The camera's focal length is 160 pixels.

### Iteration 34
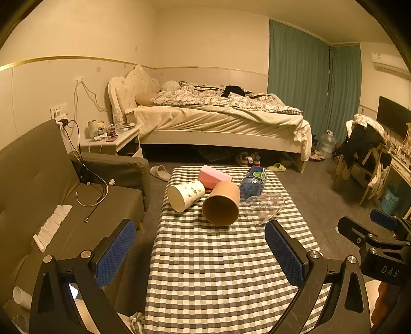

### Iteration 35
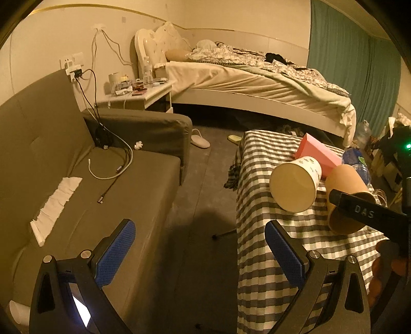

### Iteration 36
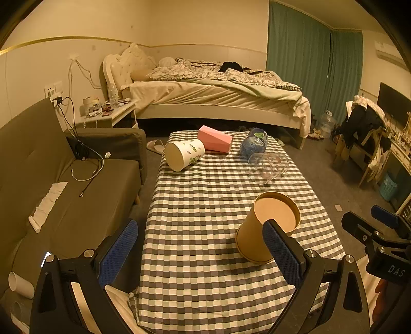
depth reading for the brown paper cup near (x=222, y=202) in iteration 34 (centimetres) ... 39
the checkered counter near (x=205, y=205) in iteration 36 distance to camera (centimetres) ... 30
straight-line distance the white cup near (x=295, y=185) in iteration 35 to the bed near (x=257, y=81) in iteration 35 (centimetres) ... 115
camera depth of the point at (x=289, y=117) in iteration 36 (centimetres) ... 134
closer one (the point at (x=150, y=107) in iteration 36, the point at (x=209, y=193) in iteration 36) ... point at (x=209, y=193) in iteration 36
